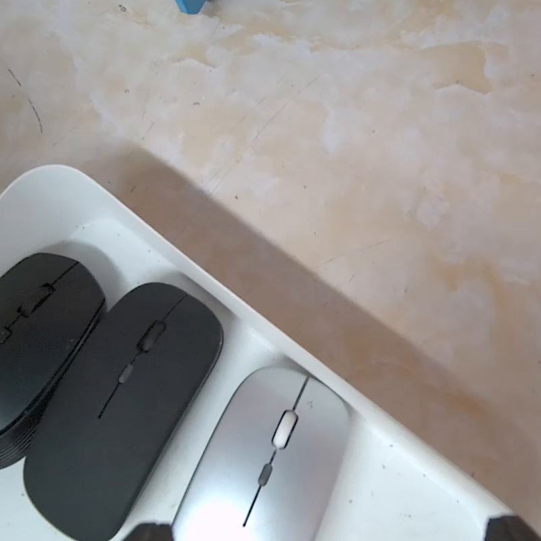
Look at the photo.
To centre the black mouse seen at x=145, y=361 by extending the frame, which side should I extend, left or right?
Options: left | right
left
Suppose the image is mirrored across its vertical midline. Is the black mouse then left or right of centre?
Options: right | left
right
